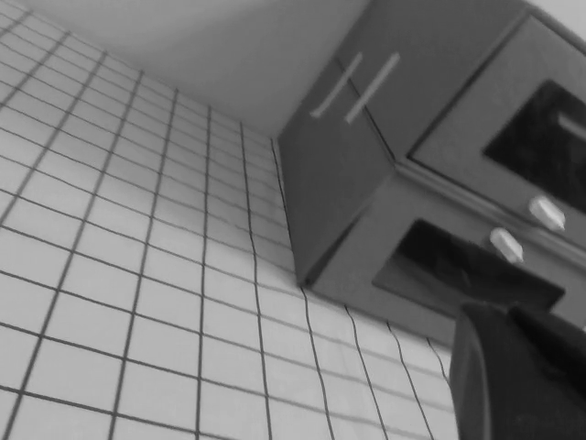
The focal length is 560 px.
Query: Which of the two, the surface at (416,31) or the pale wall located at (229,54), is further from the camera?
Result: the pale wall located at (229,54)
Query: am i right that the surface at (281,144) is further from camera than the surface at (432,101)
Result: yes
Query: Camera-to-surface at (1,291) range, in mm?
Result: 320 millimeters
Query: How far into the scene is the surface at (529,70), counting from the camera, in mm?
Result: 442 millimeters
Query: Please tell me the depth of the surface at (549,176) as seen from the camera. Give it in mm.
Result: 492 millimeters
